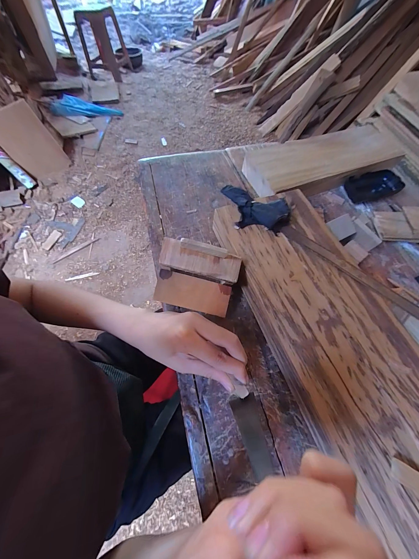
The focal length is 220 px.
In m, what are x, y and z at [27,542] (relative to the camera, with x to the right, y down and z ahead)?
(-0.124, 0.179, 0.147)

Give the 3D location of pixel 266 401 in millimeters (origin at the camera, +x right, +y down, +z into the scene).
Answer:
(67, 143, 251)

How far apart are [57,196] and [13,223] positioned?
12.07 inches

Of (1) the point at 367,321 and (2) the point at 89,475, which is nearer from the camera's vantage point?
(2) the point at 89,475

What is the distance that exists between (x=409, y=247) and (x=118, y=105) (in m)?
2.317

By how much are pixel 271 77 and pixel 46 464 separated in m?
2.953

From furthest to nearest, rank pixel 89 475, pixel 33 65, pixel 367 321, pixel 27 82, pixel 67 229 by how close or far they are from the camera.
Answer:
pixel 33 65
pixel 27 82
pixel 67 229
pixel 367 321
pixel 89 475

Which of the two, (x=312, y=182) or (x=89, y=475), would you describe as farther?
(x=312, y=182)

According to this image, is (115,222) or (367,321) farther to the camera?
(115,222)

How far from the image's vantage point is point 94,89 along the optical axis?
2062 millimetres

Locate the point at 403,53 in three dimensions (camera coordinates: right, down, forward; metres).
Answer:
(1.370, -1.594, 1.517)

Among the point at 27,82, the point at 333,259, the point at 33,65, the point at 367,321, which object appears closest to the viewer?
the point at 367,321

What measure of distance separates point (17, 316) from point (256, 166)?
39.9 centimetres

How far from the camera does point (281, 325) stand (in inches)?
9.53

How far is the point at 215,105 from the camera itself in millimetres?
2104

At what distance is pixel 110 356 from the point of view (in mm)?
464

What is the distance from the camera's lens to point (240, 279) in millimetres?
312

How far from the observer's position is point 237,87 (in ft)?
7.268

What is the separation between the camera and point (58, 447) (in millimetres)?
191

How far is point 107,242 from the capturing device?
1.355 m

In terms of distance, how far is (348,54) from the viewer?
161.1 cm

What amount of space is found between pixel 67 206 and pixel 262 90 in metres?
2.096

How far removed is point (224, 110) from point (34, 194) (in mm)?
1807
